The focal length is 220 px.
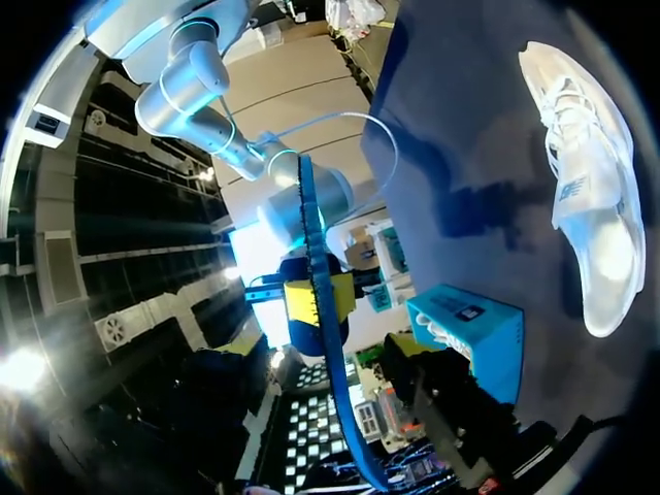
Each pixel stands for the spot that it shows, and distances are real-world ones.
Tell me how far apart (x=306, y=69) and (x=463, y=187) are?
2508 millimetres

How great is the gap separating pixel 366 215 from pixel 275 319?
1340 millimetres

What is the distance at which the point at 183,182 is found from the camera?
16.912ft

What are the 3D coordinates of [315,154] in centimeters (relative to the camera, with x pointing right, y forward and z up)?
(-12.9, 201.5, 98.0)

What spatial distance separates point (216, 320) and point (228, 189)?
14.474 ft

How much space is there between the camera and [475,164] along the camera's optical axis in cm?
30.6

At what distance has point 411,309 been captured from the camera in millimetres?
627

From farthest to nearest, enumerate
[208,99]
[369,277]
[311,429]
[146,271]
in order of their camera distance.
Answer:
[311,429]
[146,271]
[208,99]
[369,277]

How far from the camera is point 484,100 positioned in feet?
0.68

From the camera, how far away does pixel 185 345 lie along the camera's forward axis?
3.78 metres

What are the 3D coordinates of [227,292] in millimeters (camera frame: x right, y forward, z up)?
(-2983, 5916, -1177)

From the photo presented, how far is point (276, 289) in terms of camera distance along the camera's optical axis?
0.672 ft

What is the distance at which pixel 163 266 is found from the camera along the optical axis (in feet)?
12.93

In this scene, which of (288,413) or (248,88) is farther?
(288,413)

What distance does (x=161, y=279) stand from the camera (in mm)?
3777

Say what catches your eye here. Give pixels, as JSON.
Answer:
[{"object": "insole", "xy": [315, 237]}]

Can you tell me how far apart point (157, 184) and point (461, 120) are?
624.3 cm

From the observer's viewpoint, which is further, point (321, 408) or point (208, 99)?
point (321, 408)
